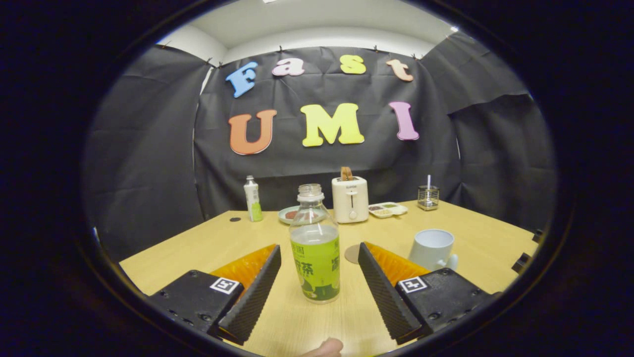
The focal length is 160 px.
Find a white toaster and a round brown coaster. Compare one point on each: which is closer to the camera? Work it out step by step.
White toaster: pixel (349, 199), depth ≈ 50.8 cm
Round brown coaster: pixel (352, 254), depth ≈ 32.4 cm
Comparison: 32.4 < 50.8
Closer to the camera: round brown coaster
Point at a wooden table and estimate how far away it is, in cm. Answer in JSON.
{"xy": [198, 252], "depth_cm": 28.5}
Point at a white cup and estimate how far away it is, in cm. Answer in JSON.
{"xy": [432, 248], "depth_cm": 16.7}
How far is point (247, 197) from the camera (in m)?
0.599
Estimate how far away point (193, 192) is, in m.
0.744
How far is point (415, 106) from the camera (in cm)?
82.3
